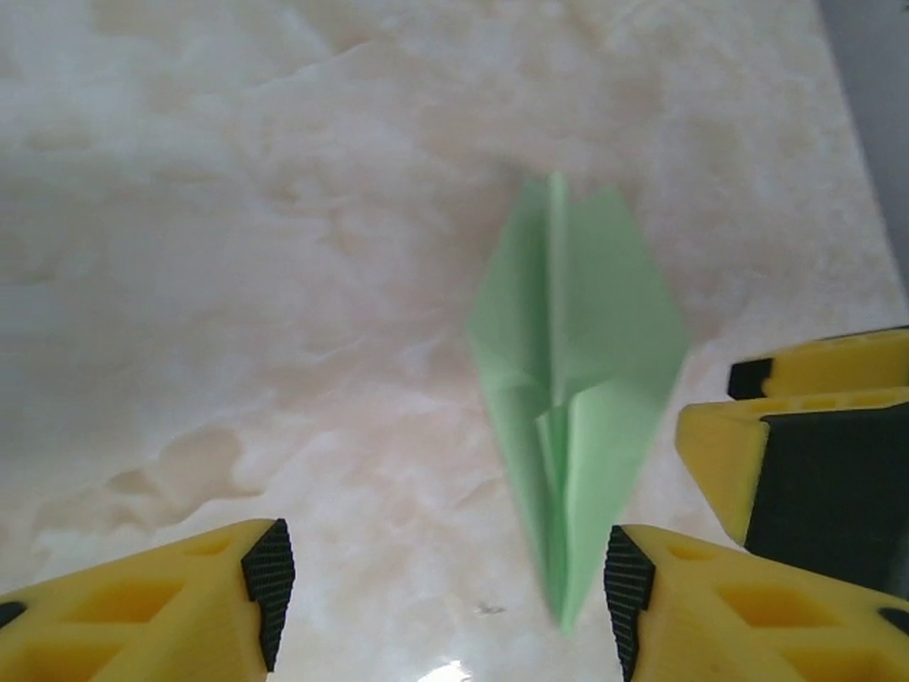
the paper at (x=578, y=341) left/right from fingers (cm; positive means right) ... +6
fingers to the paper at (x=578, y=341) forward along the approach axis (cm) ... 18
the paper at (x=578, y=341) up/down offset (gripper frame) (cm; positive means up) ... -5
